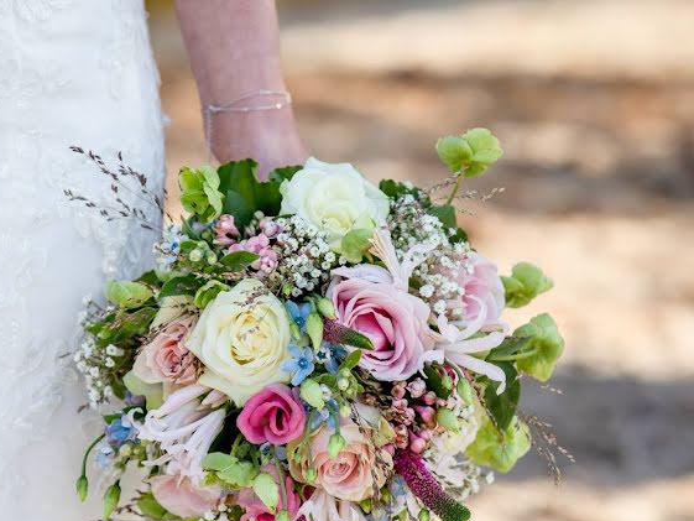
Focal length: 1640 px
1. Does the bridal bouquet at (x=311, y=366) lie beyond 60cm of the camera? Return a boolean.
True
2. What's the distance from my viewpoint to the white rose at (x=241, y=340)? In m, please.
Roughly 0.911m.
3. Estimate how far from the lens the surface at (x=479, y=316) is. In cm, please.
Roughly 96.2cm.
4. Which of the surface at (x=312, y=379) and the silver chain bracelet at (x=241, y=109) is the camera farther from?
The silver chain bracelet at (x=241, y=109).
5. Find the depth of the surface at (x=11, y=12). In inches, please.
Roughly 37.5in.
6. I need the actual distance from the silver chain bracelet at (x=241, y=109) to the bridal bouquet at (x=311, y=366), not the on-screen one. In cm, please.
Roughly 22.1cm.
